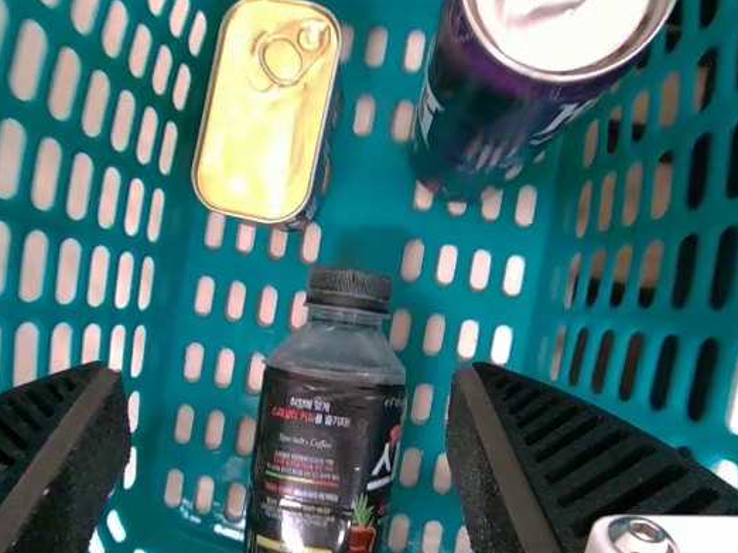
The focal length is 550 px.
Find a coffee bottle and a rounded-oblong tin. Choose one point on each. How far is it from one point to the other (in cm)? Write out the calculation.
Coffee bottle: pixel (323, 485), depth ≈ 23.2 cm
Rounded-oblong tin: pixel (258, 146), depth ≈ 25.0 cm
Difference in the image plane ≈ 15.2 cm
Depth difference = 25.0 − 23.2 = 1.8 cm
Total distance = √(difference in the image plane² + depth difference²) = √(15.2² + 1.8²) = 15.3 cm
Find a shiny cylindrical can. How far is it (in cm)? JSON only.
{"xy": [481, 132], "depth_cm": 18.7}
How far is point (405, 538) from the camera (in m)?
0.301
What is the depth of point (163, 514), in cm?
30.9
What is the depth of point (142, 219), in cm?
26.3
